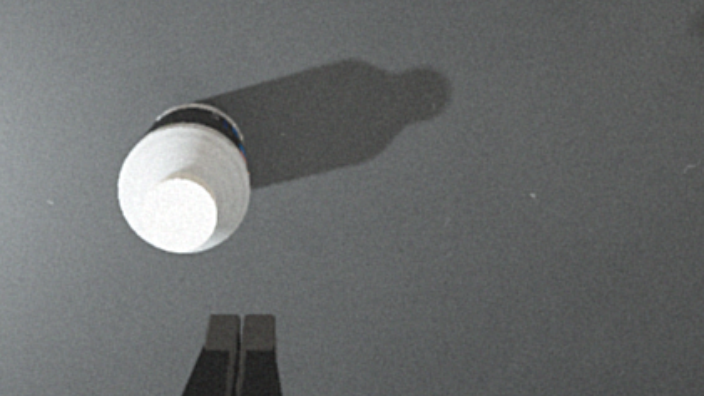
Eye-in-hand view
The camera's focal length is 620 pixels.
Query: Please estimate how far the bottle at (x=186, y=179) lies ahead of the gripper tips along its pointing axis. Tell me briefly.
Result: I'd say 0.110 m.
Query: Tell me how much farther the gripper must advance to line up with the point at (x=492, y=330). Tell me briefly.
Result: 0.222 m from the fingertips.
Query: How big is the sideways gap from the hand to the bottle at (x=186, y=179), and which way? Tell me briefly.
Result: I'd say 0.030 m to the left.
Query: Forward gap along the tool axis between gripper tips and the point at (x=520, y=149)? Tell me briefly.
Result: About 0.246 m, forward only.
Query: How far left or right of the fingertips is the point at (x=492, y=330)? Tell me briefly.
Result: Estimate: 0.149 m to the right.
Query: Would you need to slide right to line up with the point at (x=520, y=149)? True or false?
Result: True
